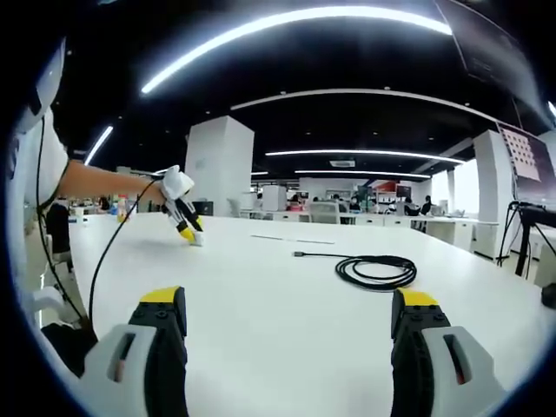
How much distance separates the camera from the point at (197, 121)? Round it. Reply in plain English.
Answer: The distance between the lens and the point at (197, 121) is 133 inches.
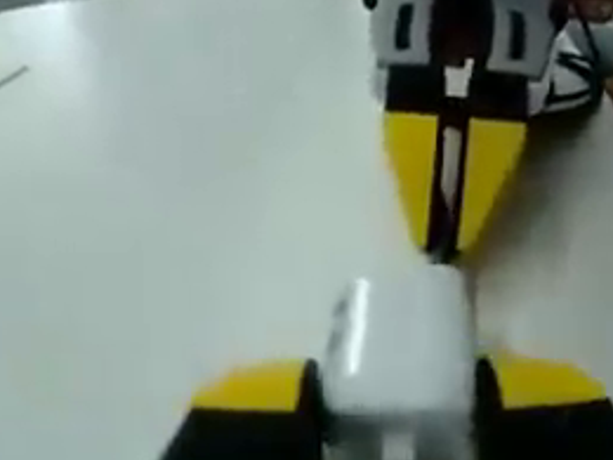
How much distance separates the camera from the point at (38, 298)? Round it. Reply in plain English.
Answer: The distance between the lens and the point at (38, 298) is 7 inches.
